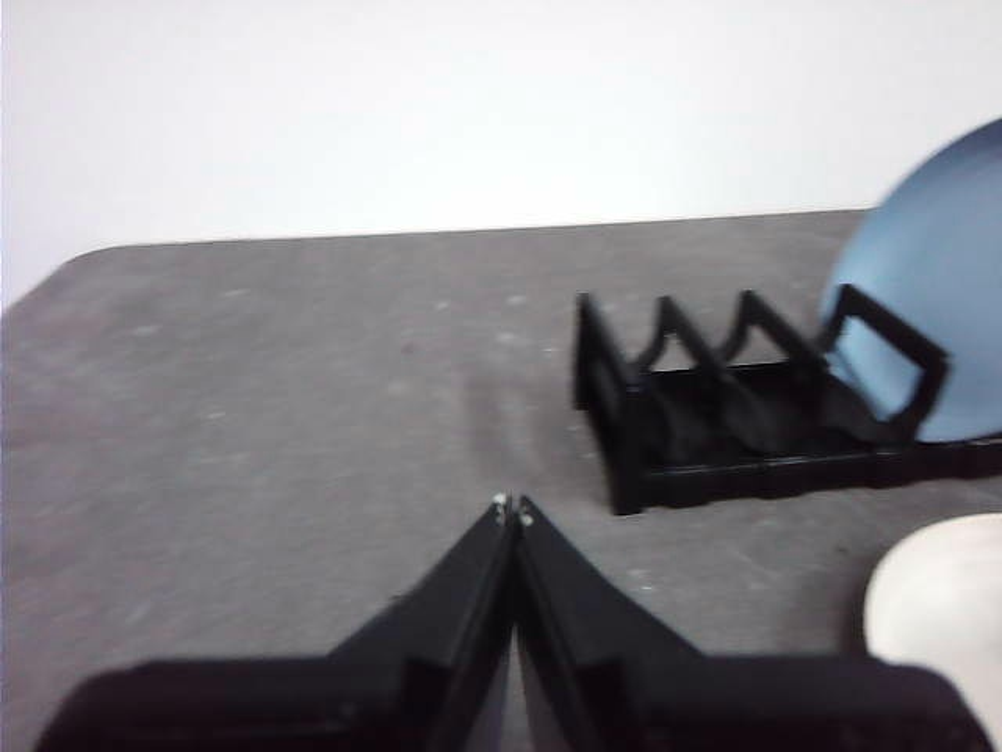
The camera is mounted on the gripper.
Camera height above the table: 25.2 cm
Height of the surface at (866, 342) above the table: 3.4 cm
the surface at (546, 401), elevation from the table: 0.0 cm
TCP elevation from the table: 16.2 cm
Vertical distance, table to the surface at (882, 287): 6.5 cm
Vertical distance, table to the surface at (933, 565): 1.8 cm
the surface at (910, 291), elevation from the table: 6.7 cm
